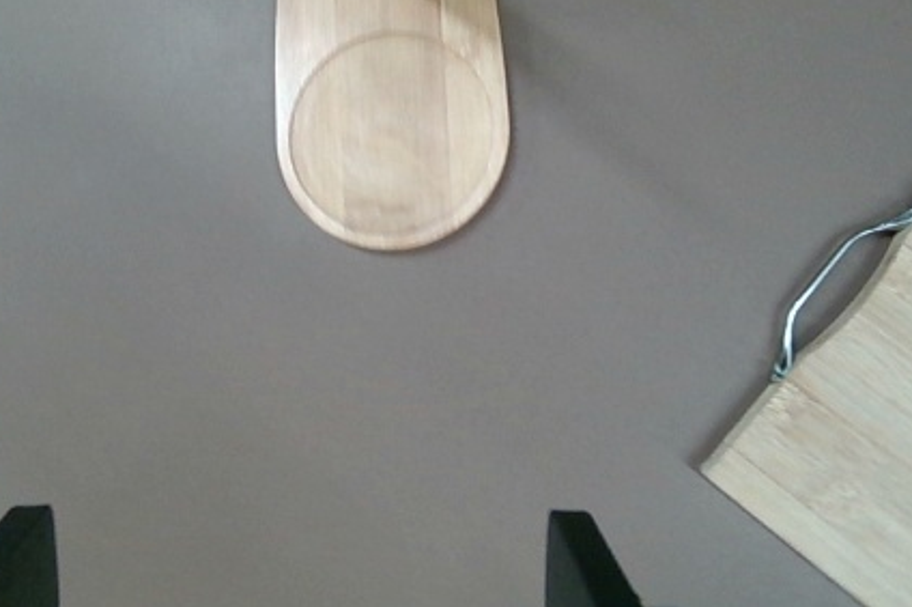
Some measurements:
For alignment with the wooden mug tree, how much vertical motion in the tool frame does the gripper need? up 118 mm
Do I correct left or right to get aligned with the wooden mug tree? right
Tell me how far the end effector's fingertips are from the cutting board at (878, 459). 371 mm
